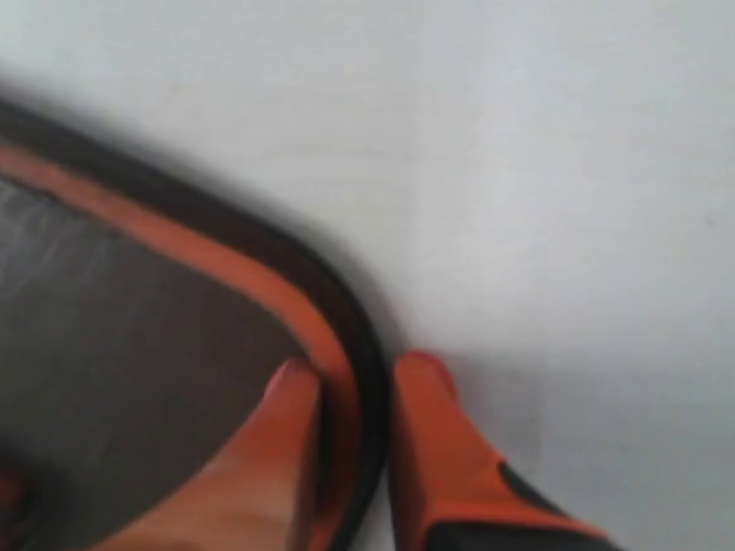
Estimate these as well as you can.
[INFO] depth of point [377, 363]: 109 mm
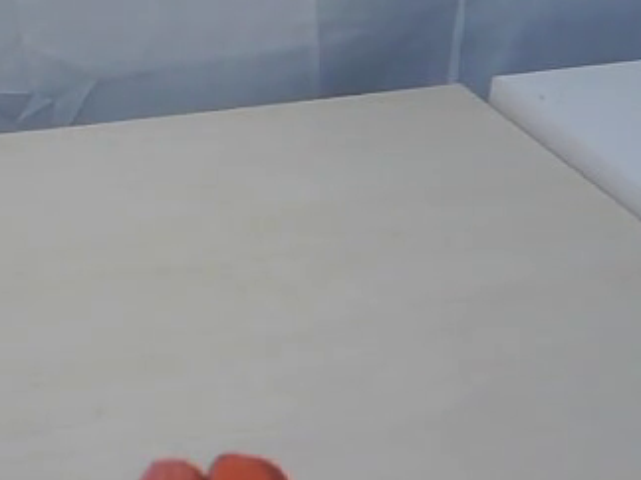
[INFO] depth of point [219, 2]: 686 mm
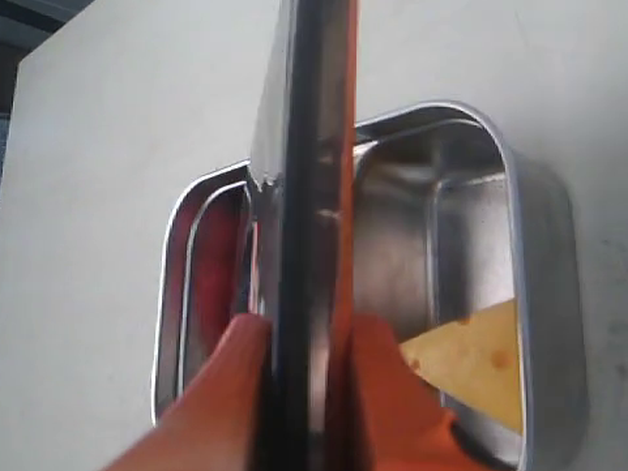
[INFO] depth of point [187, 129]: 500 mm
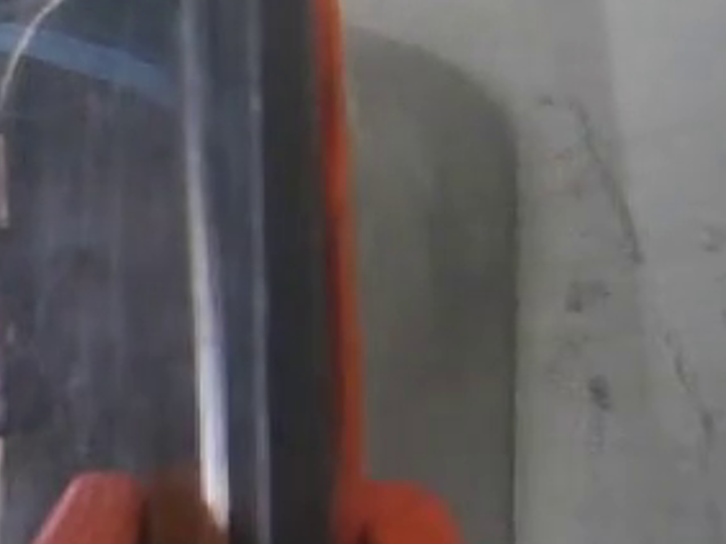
[INFO] depth of point [563, 355]: 197 mm
